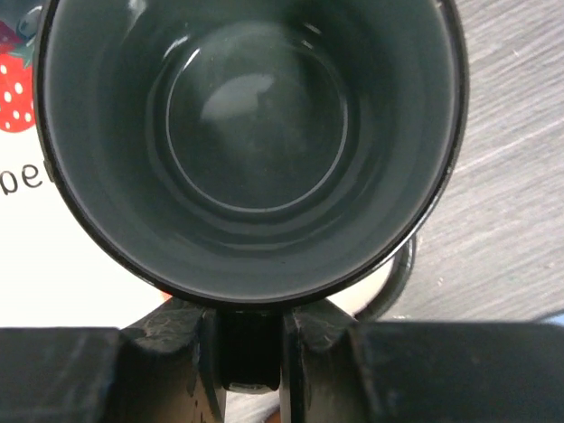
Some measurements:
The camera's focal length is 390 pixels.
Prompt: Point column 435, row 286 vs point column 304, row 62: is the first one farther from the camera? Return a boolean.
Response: true

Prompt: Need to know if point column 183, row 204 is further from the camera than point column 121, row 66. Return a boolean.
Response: true

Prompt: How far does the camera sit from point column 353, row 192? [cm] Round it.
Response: 13

